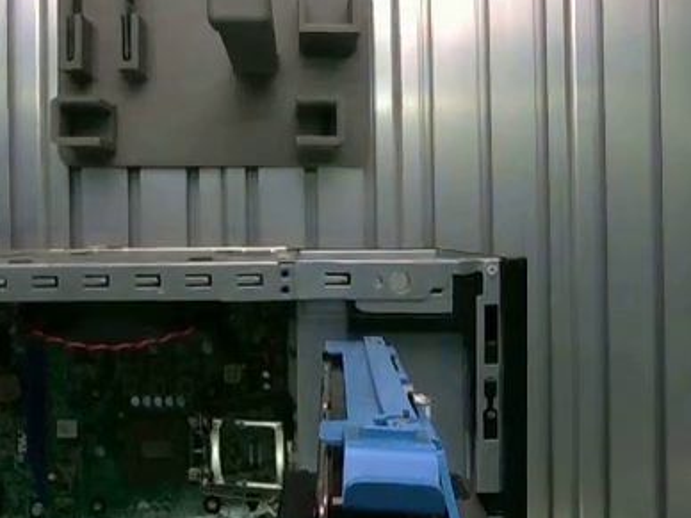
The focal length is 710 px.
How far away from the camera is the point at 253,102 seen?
0.468m

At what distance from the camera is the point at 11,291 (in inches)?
11.80

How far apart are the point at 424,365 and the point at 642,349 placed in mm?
241

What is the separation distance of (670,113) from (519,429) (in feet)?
0.950

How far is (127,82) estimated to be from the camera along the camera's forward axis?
0.461m

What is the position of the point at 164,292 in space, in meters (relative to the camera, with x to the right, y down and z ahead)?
(-0.078, 0.014, 0.302)

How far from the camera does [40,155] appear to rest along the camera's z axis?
468 millimetres

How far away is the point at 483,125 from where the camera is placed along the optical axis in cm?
48.3

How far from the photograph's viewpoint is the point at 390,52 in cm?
47.8

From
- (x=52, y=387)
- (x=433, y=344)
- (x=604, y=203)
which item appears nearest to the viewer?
(x=433, y=344)

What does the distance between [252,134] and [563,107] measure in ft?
0.706

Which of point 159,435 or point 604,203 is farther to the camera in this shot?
point 604,203

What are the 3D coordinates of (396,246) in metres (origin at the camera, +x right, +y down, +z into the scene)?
(0.034, -0.009, 0.483)

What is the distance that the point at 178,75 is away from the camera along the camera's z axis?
18.28 inches

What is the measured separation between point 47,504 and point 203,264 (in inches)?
10.16

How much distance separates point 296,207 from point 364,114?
0.255 ft

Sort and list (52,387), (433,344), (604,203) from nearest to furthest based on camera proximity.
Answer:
(433,344) < (52,387) < (604,203)

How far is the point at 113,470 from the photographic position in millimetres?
460

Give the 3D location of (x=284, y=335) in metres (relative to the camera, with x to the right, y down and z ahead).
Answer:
(-0.040, 0.050, 0.461)

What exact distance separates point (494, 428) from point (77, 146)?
296 mm

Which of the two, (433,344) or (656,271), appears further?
(656,271)

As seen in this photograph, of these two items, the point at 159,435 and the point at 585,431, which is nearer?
the point at 159,435

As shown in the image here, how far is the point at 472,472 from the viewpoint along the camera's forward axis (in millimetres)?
325
